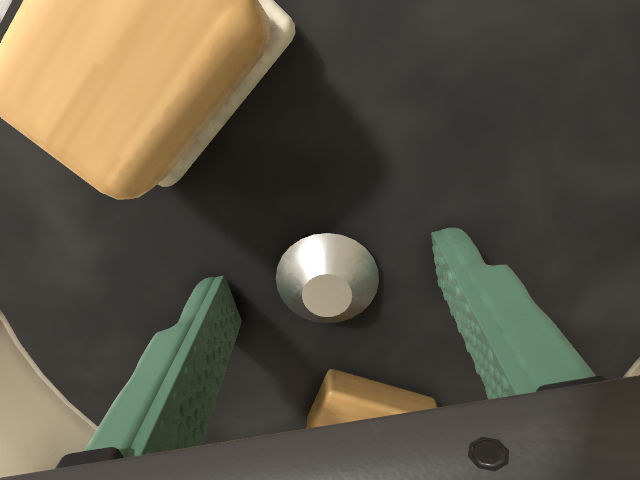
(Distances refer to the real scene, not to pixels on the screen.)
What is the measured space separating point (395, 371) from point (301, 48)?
11.8cm

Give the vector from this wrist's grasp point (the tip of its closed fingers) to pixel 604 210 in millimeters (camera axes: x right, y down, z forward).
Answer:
(86, -23, -13)

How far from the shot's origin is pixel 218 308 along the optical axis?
0.140 m

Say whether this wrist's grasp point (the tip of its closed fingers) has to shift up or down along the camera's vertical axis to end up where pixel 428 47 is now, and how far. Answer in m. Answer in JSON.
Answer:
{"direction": "up", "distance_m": 0.066}

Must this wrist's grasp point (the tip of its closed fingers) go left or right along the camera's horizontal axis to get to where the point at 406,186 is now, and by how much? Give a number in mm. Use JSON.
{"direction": "right", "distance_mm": 23}

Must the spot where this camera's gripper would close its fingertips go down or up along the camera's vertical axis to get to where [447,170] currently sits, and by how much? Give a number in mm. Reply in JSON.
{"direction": "up", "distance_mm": 35}

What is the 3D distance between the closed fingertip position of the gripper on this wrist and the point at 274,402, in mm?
61

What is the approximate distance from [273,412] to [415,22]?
0.148 metres

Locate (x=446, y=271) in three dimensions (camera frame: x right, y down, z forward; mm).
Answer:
(36, 9, 125)

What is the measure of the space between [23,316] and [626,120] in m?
0.210

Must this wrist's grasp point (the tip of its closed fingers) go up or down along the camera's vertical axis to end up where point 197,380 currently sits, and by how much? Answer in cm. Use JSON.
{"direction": "down", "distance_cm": 2.4}

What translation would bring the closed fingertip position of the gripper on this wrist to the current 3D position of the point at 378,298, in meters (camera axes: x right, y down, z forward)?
(0.017, 0.007, 0.002)

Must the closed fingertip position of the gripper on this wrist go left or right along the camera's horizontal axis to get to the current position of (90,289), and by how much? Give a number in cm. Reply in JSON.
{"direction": "left", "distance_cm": 8.5}

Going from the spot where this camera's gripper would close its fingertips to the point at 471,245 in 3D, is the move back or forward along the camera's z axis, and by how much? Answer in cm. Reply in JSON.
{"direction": "back", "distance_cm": 2.3}

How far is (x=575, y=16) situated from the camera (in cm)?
11.7

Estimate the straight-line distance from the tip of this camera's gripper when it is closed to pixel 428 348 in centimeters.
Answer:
4.6

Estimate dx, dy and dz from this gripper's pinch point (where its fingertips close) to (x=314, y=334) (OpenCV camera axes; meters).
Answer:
(-0.006, 0.021, 0.009)

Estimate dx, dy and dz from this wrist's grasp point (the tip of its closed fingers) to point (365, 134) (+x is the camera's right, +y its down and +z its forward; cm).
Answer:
(1.0, -4.5, -2.1)

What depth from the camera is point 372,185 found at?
0.450 ft

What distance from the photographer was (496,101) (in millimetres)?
126
